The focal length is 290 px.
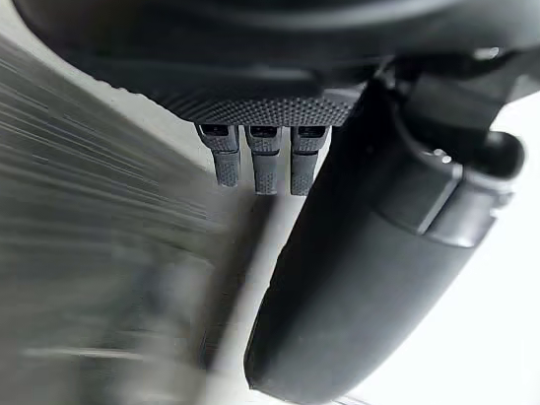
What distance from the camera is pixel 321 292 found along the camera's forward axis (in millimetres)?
59

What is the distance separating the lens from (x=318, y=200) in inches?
2.32

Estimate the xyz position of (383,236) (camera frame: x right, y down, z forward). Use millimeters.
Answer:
(20, 6, 50)

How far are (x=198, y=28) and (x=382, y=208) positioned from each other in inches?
1.57

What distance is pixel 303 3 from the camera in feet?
0.131

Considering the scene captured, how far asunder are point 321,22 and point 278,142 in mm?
90

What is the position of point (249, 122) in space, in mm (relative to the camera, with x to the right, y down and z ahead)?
(-5, -23, 84)

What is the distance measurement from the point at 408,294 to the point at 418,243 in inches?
0.49

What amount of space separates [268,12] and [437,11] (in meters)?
0.022

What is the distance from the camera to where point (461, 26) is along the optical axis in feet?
0.130

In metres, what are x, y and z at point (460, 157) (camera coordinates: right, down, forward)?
(0.029, -0.007, 0.044)

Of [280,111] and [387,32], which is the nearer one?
[387,32]

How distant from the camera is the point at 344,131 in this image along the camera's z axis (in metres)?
0.055

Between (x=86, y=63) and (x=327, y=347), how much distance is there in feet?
0.242

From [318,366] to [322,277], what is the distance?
0.028m

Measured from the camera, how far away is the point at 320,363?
7.0cm

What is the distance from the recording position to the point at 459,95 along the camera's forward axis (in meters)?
0.044

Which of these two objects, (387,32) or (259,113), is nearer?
(387,32)

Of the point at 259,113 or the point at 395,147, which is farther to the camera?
the point at 259,113

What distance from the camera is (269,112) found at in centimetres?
7.5

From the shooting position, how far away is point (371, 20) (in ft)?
0.133
